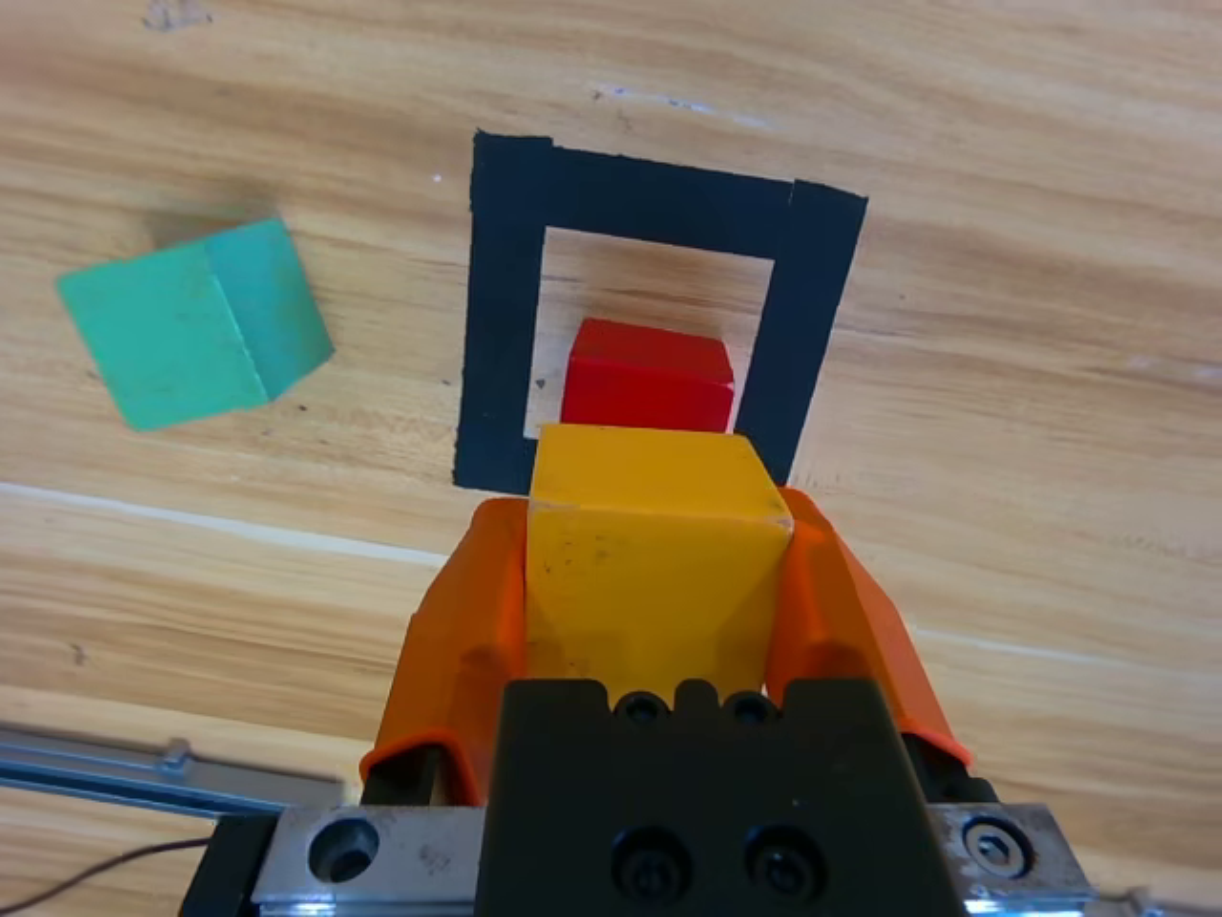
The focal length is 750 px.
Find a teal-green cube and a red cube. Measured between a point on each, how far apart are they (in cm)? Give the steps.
Teal-green cube: at (193, 319), depth ≈ 17.5 cm
Red cube: at (650, 377), depth ≈ 17.5 cm
Difference across the image ≈ 10.8 cm
Depth difference = 17.5 − 17.5 = 0.0 cm
Total distance = √(difference across the image² + depth difference²) = √(10.8² + 0.0²) = 10.8 cm
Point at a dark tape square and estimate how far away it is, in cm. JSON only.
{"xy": [503, 304], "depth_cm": 21.0}
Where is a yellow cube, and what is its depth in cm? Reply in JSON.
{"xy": [653, 554], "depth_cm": 12.3}
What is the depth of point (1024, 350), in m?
0.207
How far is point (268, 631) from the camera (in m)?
0.267
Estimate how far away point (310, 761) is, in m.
0.294
